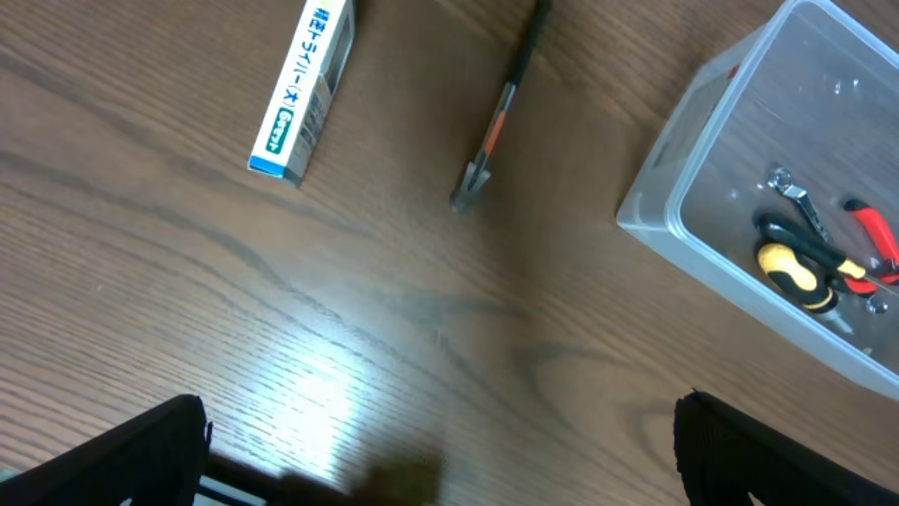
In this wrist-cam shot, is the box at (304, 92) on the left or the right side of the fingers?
left
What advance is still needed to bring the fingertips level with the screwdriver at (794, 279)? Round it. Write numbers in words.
twenty-seven centimetres
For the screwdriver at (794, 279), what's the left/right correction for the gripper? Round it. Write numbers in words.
twenty-nine centimetres right
